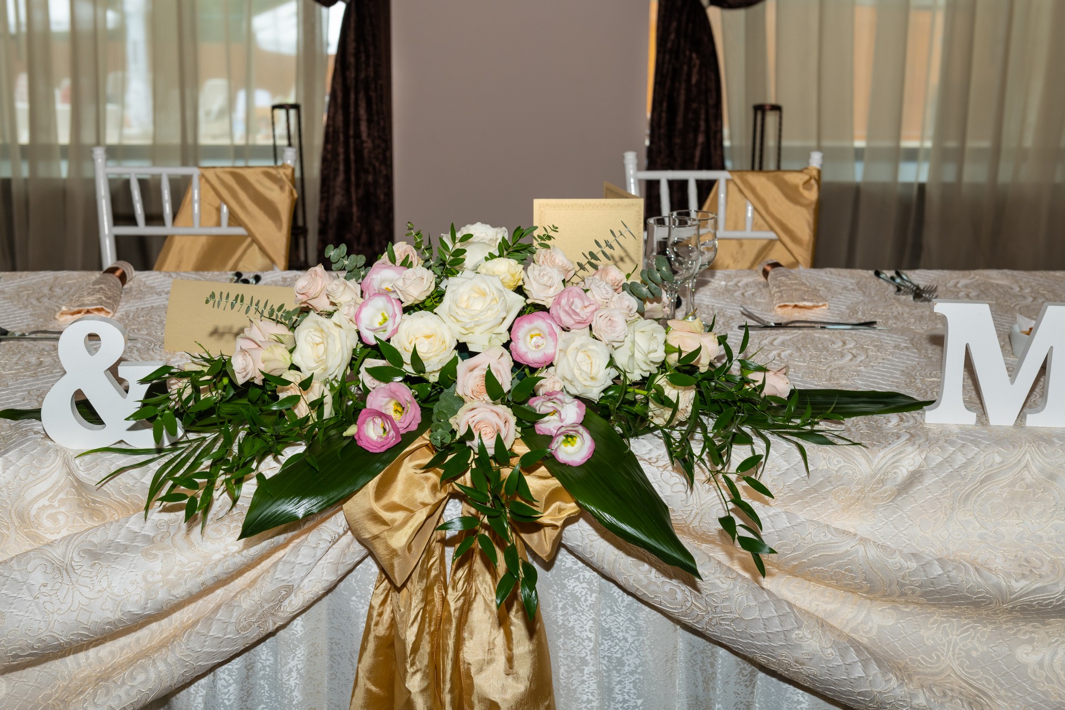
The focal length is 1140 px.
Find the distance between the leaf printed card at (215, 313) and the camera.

Roughly 145 centimeters.

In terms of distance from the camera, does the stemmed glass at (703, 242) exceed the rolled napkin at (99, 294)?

No.

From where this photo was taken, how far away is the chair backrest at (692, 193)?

Roughly 247 centimeters.

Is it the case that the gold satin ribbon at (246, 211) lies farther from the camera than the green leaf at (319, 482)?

Yes.

